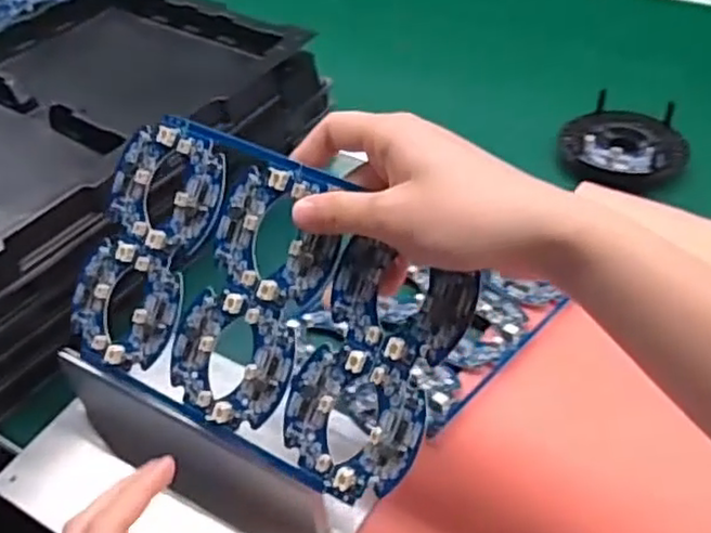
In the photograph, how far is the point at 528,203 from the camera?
0.283 meters

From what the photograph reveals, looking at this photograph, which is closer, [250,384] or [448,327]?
[448,327]

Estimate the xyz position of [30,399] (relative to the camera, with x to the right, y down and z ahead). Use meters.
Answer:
(-0.213, 0.087, 0.474)

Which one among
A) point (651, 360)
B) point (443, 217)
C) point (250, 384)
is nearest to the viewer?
point (651, 360)

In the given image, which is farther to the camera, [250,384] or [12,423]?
[12,423]

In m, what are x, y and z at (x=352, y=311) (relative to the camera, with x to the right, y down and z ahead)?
(-0.001, 0.021, 0.338)

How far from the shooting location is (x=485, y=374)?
1.461 feet

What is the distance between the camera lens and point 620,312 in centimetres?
26.6

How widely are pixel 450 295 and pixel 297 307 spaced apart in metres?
0.076

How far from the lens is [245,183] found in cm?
36.1

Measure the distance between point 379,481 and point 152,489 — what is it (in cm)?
10.2

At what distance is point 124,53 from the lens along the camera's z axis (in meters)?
0.622

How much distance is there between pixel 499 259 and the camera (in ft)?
0.941

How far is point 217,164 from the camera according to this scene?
36.8cm

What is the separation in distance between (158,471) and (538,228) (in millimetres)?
201

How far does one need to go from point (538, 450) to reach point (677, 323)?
0.606 ft

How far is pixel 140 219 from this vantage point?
383mm

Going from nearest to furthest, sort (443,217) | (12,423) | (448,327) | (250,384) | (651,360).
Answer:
1. (651,360)
2. (443,217)
3. (448,327)
4. (250,384)
5. (12,423)

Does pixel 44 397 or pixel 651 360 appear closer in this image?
pixel 651 360

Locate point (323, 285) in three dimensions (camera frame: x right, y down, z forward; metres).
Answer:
(-0.015, 0.009, 0.345)

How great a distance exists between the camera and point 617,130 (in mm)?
614

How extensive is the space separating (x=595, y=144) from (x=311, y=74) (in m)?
0.243

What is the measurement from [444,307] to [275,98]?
30.0cm
